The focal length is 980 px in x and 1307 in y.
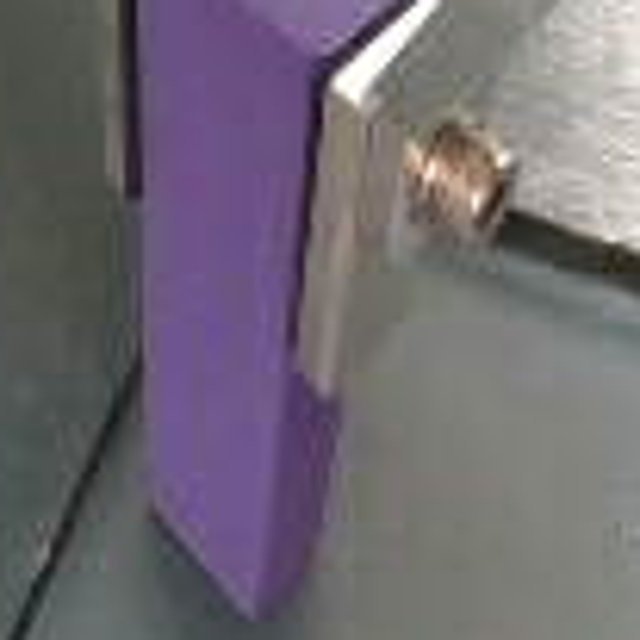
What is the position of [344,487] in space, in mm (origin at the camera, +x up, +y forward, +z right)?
(-27, 206, 5)

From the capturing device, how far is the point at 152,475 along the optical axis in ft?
0.634

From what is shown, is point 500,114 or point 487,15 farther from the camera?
point 500,114

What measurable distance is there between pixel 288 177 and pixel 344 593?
0.263ft

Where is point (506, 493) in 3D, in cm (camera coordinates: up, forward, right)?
(-2.8, 20.9, 3.8)

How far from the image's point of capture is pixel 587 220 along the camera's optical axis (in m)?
0.237

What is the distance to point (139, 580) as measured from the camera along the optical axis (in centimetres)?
18.9

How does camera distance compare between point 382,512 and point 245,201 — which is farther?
point 382,512

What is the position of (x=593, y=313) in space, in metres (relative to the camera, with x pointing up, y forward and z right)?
(0.001, 0.239, 0.063)

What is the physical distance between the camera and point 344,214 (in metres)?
0.129

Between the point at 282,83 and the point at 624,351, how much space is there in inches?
5.14

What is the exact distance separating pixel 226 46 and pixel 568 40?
126mm

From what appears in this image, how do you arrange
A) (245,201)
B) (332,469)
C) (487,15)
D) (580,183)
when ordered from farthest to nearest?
(580,183)
(332,469)
(245,201)
(487,15)

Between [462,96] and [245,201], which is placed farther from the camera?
[245,201]

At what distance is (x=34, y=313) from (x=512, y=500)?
4.03 inches

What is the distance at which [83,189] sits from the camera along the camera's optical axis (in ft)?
0.671

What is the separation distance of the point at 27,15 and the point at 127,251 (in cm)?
4.2

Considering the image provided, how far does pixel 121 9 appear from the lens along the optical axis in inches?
5.70

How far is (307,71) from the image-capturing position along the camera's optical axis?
12.6 centimetres

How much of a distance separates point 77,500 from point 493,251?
0.112 meters

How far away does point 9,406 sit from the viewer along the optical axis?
0.590 feet

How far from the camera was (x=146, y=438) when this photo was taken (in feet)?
0.648

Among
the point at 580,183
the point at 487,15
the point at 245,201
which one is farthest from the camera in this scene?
the point at 580,183
